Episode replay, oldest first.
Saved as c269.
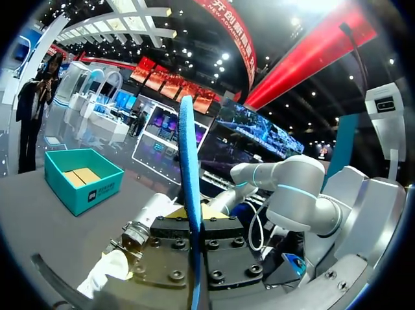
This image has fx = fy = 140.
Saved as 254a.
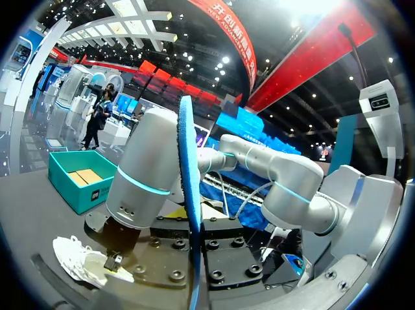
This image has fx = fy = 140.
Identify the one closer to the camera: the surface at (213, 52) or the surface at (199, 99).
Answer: The surface at (213, 52), it seems.
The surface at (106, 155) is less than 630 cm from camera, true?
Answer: Yes
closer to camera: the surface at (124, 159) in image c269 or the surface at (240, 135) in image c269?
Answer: It looks like the surface at (240, 135) in image c269 is nearer.
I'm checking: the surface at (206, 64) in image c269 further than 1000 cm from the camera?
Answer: No
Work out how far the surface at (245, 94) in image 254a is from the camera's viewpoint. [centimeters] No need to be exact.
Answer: The depth is 539 cm.
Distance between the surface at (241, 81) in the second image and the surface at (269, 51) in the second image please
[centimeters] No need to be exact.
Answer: 186 cm or so.
